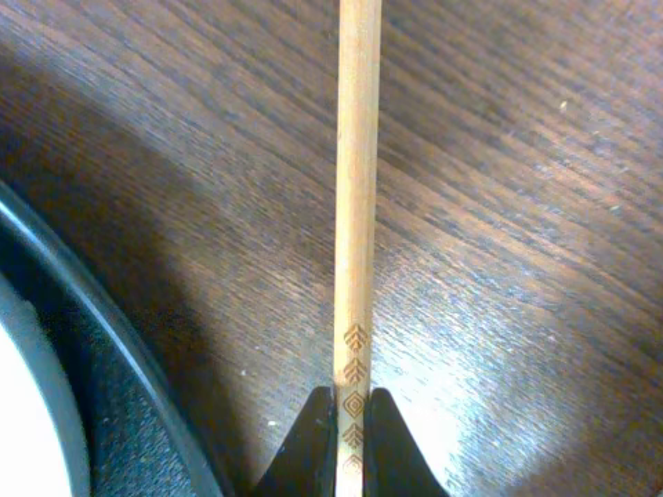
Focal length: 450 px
Tell me the distance from the camera to the wooden chopstick at 358,166. Roughly is fine.
Answer: roughly 4 inches
How far do you reckon the wooden chopstick at 358,166 is from point 258,402? Roughly is fine.
Answer: roughly 3 inches
Judging by depth only, is point 258,402 nearer to the viewer than point 13,224? True or false?
Answer: false
Compute the depth of the round black tray at 71,347 in camera coordinates. Roughly is fine.
Answer: roughly 5 inches
